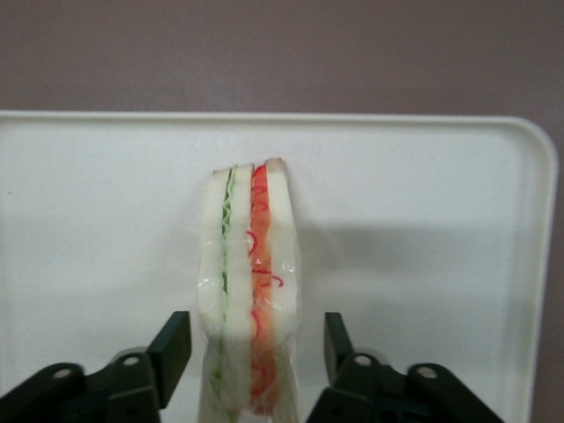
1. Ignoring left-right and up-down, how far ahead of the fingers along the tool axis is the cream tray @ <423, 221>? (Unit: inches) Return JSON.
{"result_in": 2.7}
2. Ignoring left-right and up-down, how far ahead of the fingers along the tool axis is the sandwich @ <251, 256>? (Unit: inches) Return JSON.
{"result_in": 0.2}
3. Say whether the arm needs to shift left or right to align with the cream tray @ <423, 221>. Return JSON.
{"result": "right"}
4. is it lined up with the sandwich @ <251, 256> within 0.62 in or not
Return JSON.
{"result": false}
